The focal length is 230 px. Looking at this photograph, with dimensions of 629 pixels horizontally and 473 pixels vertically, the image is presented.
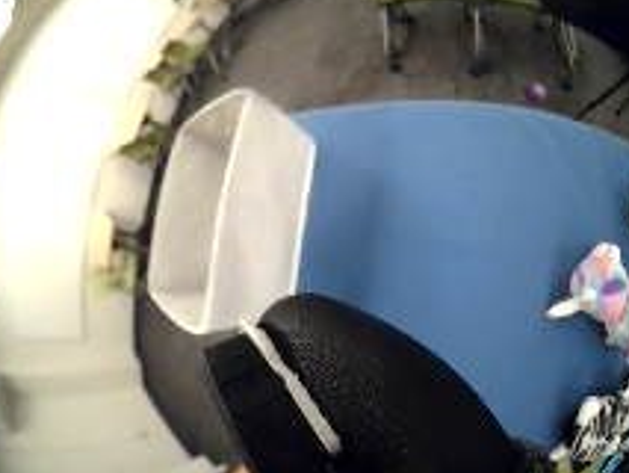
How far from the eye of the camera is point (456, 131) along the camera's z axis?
282 millimetres

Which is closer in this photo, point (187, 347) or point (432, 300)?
point (432, 300)

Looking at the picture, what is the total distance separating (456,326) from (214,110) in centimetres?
47.4

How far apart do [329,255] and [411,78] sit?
1305 mm

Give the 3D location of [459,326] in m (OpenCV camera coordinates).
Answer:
(0.188, 0.116, 0.261)

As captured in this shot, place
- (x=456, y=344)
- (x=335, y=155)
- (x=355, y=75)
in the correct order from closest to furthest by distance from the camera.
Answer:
1. (x=456, y=344)
2. (x=335, y=155)
3. (x=355, y=75)

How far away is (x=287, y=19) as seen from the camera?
1.709 metres

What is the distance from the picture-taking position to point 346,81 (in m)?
1.301

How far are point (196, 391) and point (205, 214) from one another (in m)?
2.054

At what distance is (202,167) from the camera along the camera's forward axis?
0.390m

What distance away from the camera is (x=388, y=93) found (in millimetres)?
1160

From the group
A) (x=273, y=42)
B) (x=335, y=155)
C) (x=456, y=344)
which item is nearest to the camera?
(x=456, y=344)

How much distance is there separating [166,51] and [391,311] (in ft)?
9.665

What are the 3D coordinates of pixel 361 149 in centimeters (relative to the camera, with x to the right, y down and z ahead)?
(7.7, -13.7, 34.8)

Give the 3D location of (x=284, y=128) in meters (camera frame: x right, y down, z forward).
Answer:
(-0.040, -0.159, 0.313)

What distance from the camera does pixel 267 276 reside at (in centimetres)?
29.8

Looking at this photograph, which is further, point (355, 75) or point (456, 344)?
point (355, 75)

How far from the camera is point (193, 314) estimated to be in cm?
27.3

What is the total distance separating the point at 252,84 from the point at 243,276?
2127 millimetres

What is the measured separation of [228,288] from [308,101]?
1.542m

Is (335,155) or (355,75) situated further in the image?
(355,75)

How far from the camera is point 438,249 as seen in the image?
28.5 centimetres

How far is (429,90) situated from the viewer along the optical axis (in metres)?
1.042
